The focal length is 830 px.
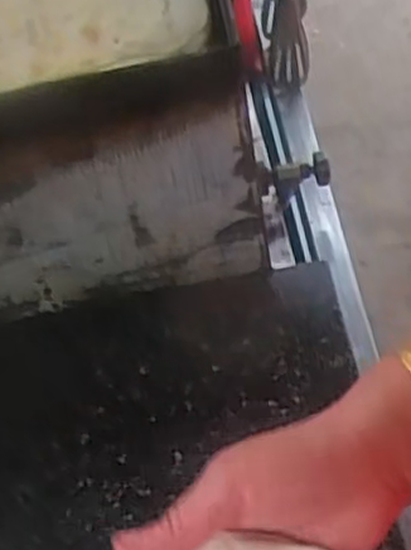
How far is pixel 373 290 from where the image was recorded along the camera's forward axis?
1620 mm

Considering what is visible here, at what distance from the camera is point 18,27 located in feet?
1.703

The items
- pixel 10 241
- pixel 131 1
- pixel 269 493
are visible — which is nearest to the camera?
pixel 269 493

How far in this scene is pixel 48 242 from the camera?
0.581 meters

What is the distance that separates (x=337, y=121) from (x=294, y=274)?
1288mm

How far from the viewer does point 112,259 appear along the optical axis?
23.82 inches

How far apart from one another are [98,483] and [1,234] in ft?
0.572

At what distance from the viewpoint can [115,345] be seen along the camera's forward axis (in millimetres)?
623

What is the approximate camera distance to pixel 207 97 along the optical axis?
1.659 ft

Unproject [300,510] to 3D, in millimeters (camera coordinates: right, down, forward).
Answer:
(40, 100, 345)

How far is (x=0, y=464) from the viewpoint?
57.4 centimetres

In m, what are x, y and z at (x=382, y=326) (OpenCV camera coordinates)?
(0.340, 0.097, 1.587)

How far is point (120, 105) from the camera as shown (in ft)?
1.635

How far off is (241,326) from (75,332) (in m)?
0.124

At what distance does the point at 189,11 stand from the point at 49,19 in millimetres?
81

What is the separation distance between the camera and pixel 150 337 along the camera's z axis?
2.043 ft

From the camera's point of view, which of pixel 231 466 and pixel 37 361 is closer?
pixel 231 466

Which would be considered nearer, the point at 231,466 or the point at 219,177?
the point at 231,466

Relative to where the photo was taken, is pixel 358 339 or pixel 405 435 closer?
pixel 405 435

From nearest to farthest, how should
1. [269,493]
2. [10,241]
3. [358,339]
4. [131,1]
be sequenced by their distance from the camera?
1. [269,493]
2. [131,1]
3. [10,241]
4. [358,339]

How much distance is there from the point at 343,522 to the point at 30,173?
295mm

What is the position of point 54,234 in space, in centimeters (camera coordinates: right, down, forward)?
(-9.9, -2.5, 57.6)

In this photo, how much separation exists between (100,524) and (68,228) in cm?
19.6
